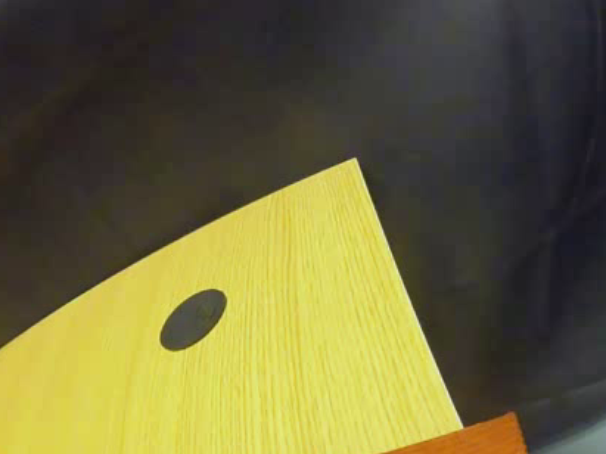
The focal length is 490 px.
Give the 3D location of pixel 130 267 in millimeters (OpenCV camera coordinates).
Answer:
(-180, 38, 464)

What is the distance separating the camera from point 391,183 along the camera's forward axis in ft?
1.43

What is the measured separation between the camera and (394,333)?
0.22m

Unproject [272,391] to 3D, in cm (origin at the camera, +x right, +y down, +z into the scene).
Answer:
(-1.9, 9.0, 22.6)

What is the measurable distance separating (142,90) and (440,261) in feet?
1.15

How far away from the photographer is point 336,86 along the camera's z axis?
0.39 meters

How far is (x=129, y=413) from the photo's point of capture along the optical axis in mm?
267

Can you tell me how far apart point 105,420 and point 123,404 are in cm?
1.9

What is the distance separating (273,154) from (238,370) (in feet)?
0.77

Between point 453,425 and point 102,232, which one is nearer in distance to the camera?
point 453,425

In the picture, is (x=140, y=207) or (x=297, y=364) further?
(x=140, y=207)

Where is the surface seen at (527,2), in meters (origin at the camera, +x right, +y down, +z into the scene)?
(0.169, -0.234, 0.342)

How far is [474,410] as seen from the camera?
1.971 feet

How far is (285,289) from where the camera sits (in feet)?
0.98

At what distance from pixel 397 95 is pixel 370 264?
195 mm

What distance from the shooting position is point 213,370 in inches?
10.29

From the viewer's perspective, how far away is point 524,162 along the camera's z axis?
1.386 feet

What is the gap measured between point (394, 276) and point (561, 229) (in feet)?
0.98

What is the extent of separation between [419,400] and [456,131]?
1.008 ft

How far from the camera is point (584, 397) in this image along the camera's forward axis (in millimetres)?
604

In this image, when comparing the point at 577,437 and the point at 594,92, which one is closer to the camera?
the point at 594,92

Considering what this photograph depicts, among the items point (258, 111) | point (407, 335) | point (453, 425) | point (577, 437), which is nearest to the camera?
point (453, 425)

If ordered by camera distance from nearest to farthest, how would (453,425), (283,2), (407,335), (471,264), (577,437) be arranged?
(453,425), (407,335), (283,2), (471,264), (577,437)
